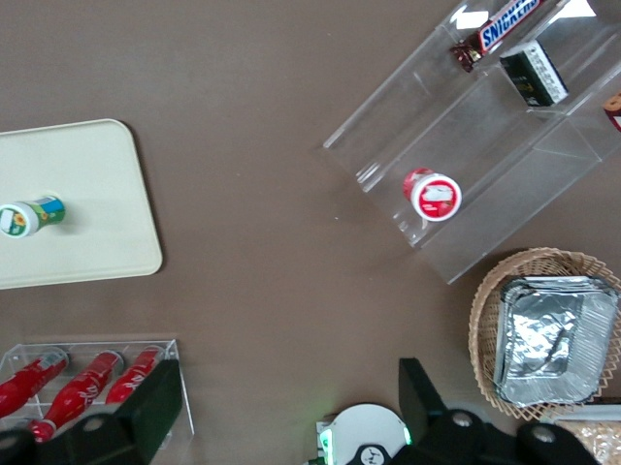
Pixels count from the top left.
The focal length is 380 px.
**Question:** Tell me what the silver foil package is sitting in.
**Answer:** A round wicker basket

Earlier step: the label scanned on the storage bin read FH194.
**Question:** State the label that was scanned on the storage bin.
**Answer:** FH194

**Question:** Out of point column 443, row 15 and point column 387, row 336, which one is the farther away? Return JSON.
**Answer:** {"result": "point column 387, row 336"}

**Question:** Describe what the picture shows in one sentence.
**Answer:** A brown tabletop seen from above holds a white tray with a small round container, clear bins with snacks and red bottles, and a wicker basket with a foil-covered package, with black gripper parts at the bottom edge.

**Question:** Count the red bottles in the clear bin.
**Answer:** Three

